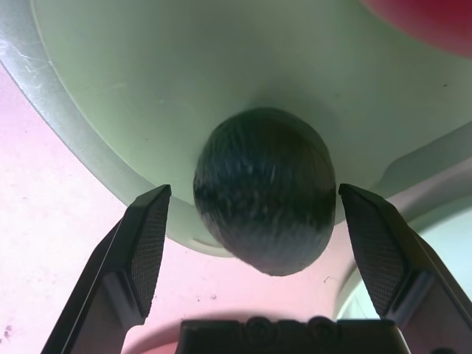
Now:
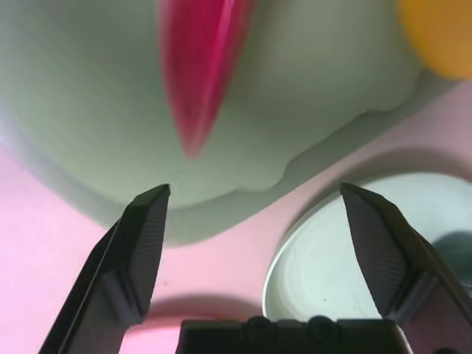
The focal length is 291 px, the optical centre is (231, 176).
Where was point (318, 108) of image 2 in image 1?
[438, 102]
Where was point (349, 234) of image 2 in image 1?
hidden
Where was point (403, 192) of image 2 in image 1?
out of view
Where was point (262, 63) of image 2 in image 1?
[381, 36]
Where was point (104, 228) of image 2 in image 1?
hidden
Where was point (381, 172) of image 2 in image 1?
out of view
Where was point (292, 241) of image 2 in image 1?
hidden
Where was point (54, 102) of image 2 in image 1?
[107, 70]
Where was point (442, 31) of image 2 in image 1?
out of view
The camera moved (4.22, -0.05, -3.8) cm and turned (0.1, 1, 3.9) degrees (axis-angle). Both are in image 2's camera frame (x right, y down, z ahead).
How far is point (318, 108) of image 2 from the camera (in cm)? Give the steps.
In image 1: (438, 102)
Lens distortion: small
With the camera's turn undone = (438, 102) rotated by (-0.1, -1, -3.9) degrees = (425, 90)
Parallax in x = 425 - 318 = 107 px
Pixels from centre = 425 - 231 = 194 px
Depth = (focal length × move right - pixels from centre × move ahead) / parallax = (291 × 4.22 - 194 × (-3.8)) / 107 = (1228.02 - (-737.2)) / 107 = 1965.22 / 107 = 18.4 cm
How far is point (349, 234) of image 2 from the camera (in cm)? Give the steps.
In image 1: hidden, so can't triangulate
Depth ≈ 22.3 cm
